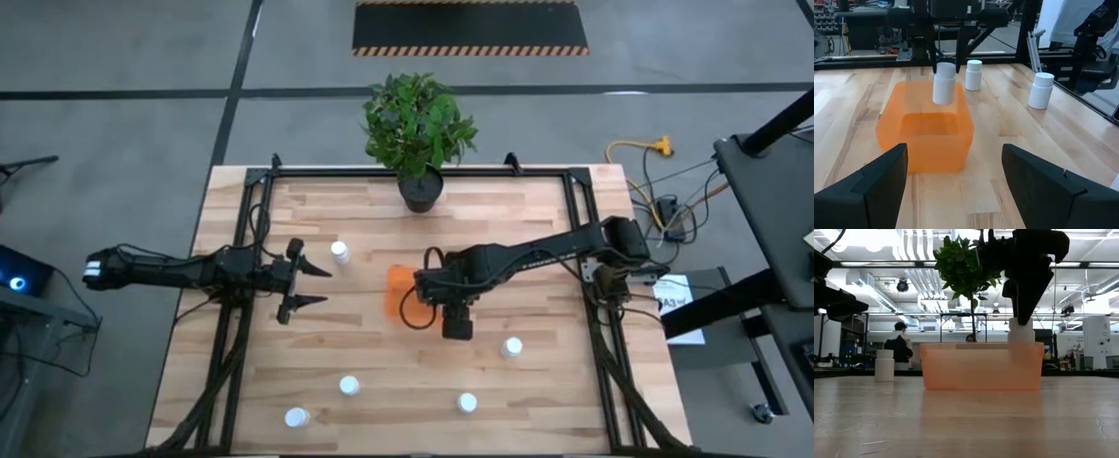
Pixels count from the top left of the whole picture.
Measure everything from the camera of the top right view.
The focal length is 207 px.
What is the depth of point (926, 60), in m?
0.729
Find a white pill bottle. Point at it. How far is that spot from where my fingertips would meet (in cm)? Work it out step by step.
Where the fingertips would meet: pixel (956, 152), depth ≈ 11.0 cm
White pill bottle: pixel (945, 83), depth ≈ 36.4 cm
Ahead = object depth − fingertip depth = 36.4 − 11.0 = 25.4 cm
Right of the fingertips ≈ 0.4 cm
Down from the fingertips ≈ -7.9 cm
Distance = √(ahead² + right² + down²) = √(25.4² + 0.4² + (-7.9)²) = 26.6 cm
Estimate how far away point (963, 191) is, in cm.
26.7
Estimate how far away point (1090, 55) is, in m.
0.766
